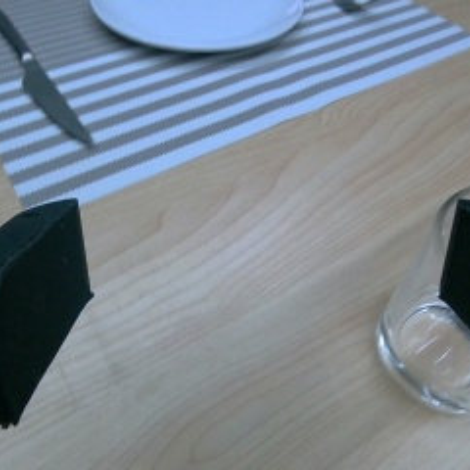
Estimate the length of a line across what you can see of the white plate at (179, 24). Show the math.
True size ≈ 16.1 cm
Edges: (108, 26), (292, 26)
Apparent size = 292 − 108 = 184 px
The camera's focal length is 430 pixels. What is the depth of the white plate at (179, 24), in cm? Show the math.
Depth = focal length × true size ÷ apparent size = 430 × 16.1 ÷ 184 = 37.6 cm
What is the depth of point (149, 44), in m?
0.352
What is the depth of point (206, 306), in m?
0.225
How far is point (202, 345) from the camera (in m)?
0.213
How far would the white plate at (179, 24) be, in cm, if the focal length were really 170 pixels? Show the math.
Depth = focal length × true size ÷ apparent size = 170 × 16.1 ÷ 184 = 14.9 cm
